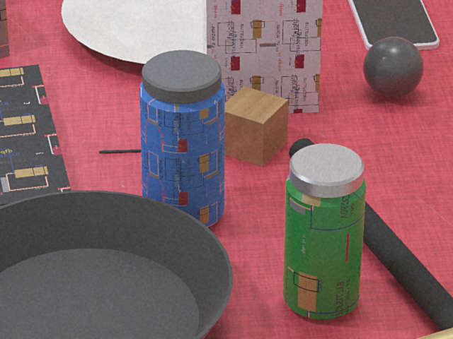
### distance the jar at [323, 231] and the cube at [255, 126]
[centimeters]
24 centimetres

### distance the ball at [393, 67] and the point at [264, 156]
[centimeters]
16 centimetres

### distance the point at [336, 163] and the point at [3, 197]
[centimeters]
32 centimetres

### distance the point at [341, 202] and the point at [448, 86]
[centimeters]
40 centimetres

### distance the point at [353, 183] and the point at [172, 206]
[centimeters]
19 centimetres

### Are the camera and the point at [264, 156] separated by more than 70 centimetres?
yep

